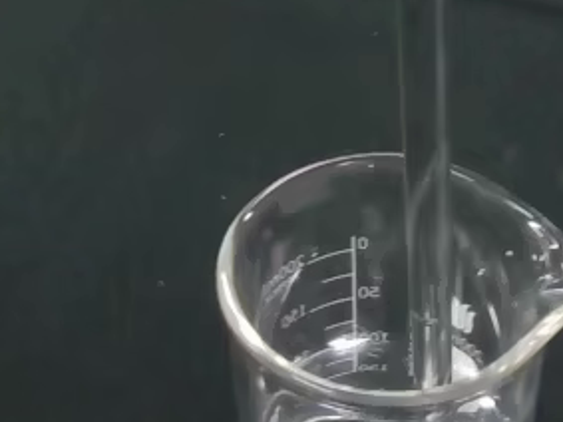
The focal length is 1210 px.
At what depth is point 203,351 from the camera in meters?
0.36

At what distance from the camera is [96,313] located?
0.37 meters

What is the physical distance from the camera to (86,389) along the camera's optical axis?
34.9 centimetres

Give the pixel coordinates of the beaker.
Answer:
(396, 387)

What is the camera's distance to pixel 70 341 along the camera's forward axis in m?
0.36

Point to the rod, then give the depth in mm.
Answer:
(420, 18), 467 mm

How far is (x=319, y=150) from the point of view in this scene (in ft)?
1.37

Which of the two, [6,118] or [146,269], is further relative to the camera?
[6,118]

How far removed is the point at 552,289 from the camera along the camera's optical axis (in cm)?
25.1

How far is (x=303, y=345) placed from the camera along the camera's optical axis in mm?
300

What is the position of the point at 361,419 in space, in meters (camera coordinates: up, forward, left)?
(-0.039, 0.236, -0.015)

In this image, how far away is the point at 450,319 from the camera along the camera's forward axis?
29.2 cm

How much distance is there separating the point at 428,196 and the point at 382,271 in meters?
0.03

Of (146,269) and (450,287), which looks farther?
(146,269)

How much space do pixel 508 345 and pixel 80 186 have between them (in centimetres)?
18.9

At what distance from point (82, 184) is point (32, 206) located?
0.02 metres

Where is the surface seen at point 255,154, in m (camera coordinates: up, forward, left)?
(0.020, 0.418, 0.009)

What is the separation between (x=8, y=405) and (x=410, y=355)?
0.12m

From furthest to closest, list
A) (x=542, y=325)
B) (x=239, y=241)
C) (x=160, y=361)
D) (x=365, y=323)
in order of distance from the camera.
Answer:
(x=160, y=361) > (x=365, y=323) > (x=239, y=241) > (x=542, y=325)
